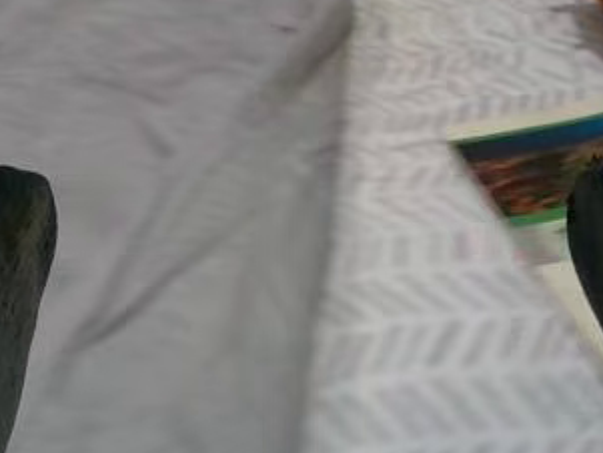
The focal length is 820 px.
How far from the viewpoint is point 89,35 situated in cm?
64.9

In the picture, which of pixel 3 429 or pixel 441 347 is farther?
pixel 441 347

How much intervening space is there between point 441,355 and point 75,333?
196 mm

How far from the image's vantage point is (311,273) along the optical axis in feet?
1.483

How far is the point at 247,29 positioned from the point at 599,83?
11.19 inches

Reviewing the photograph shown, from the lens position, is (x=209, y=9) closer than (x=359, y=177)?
No

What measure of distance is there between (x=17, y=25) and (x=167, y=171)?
0.262 m

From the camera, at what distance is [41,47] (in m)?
0.637

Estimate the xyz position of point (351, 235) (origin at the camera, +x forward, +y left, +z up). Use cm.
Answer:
(51.5, -3.1, -0.5)

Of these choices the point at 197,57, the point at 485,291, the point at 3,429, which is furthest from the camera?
the point at 197,57

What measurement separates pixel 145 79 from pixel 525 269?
0.308m

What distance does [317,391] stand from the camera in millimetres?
438

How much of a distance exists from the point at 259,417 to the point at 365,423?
7.0cm

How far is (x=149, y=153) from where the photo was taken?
0.540 metres

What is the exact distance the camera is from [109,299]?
0.418 metres

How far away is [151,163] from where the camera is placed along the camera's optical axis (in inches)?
20.97

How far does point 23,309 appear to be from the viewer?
0.093m

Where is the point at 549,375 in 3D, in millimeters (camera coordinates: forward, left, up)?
(449, -132, -78)

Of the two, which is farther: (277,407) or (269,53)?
(269,53)

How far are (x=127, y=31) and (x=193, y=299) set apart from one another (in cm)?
32.3

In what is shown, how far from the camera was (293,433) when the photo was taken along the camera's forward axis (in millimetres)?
395

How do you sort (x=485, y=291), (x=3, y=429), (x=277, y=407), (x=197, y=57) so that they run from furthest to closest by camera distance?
(x=197, y=57) > (x=485, y=291) > (x=277, y=407) > (x=3, y=429)

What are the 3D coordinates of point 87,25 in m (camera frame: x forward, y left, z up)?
(0.662, 0.182, 0.170)
